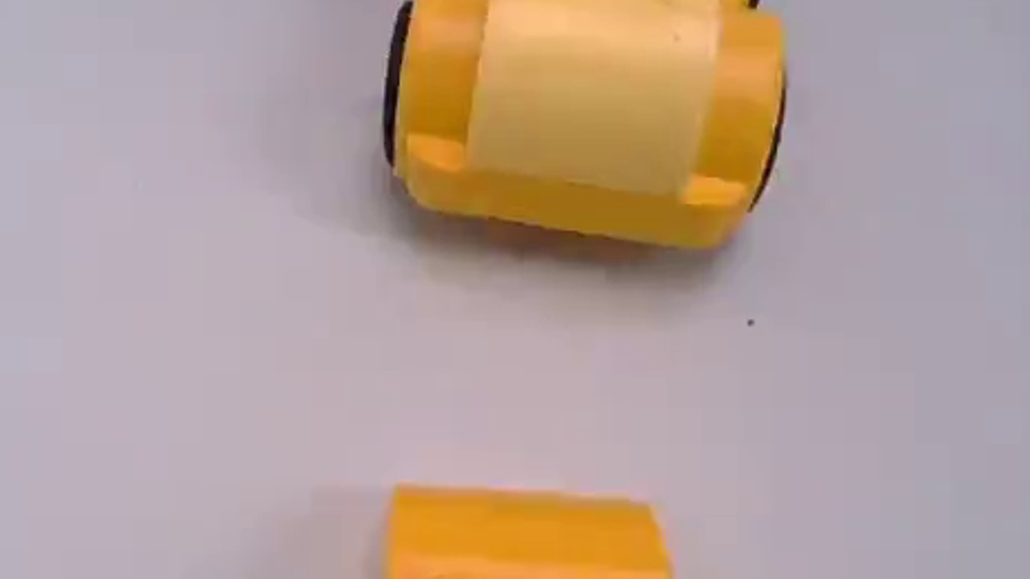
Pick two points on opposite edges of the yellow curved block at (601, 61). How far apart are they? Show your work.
Physical size ≈ 5.5 cm
Edges: (396, 61), (782, 61)
Apparent size = 782 − 396 = 386 px
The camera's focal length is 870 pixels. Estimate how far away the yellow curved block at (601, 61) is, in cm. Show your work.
Depth = focal length × physical size ÷ apparent size = 870 × 5.5 ÷ 386 = 12.4 cm
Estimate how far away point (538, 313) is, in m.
0.14
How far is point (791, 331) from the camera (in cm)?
13.9
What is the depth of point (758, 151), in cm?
12.4
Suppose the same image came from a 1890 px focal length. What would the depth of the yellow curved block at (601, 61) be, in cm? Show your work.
Depth = focal length × physical size ÷ apparent size = 1890 × 5.5 ÷ 386 = 26.9 cm
